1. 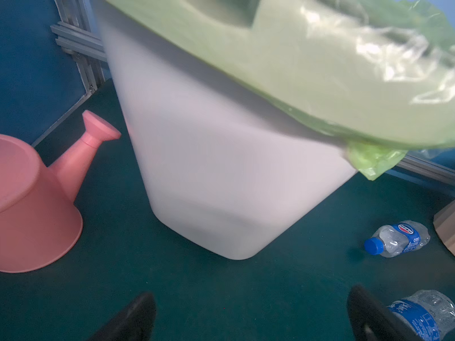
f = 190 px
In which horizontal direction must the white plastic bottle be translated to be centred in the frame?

left

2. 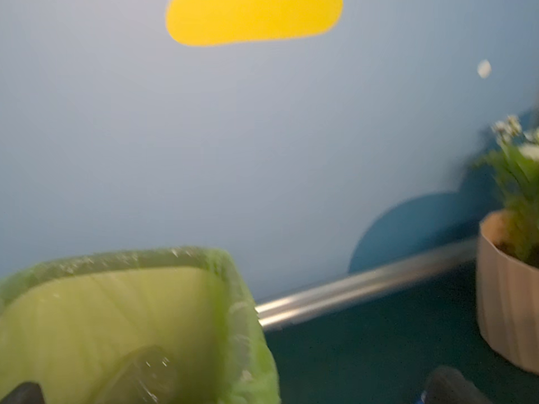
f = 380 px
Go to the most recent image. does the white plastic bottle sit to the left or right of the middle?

left

